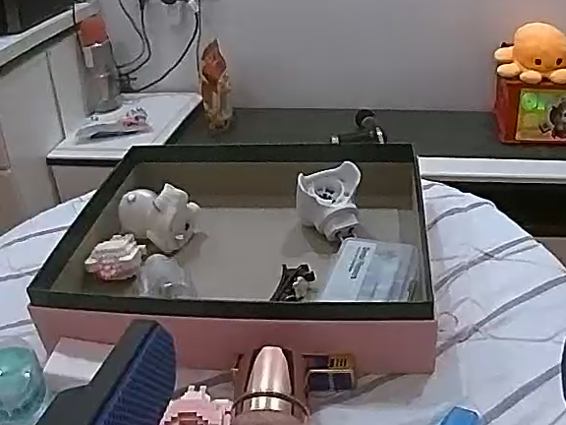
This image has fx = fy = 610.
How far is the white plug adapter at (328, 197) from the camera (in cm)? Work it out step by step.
Physical size ~ 6.6 cm
Opposite edges: (328, 169), (328, 243)
Size in the image = 243 - 169 = 74 px
Depth = focal length * physical size / size in the image = 610 * 6.6 / 74 = 54.4 cm
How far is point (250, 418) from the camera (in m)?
0.31
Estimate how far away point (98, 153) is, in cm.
135.0
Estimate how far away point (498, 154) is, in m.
1.38
